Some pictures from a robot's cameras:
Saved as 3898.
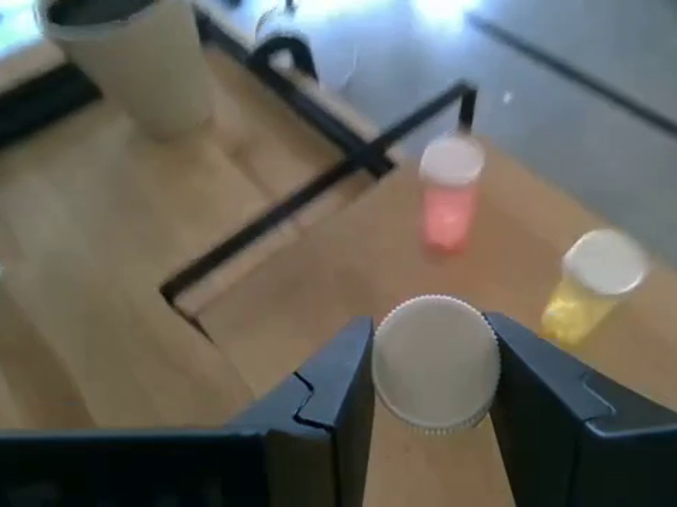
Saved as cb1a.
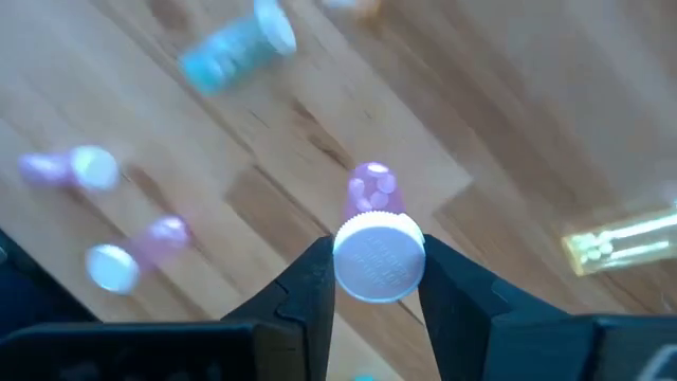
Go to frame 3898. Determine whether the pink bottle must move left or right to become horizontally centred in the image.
Left

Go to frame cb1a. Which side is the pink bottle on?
Left

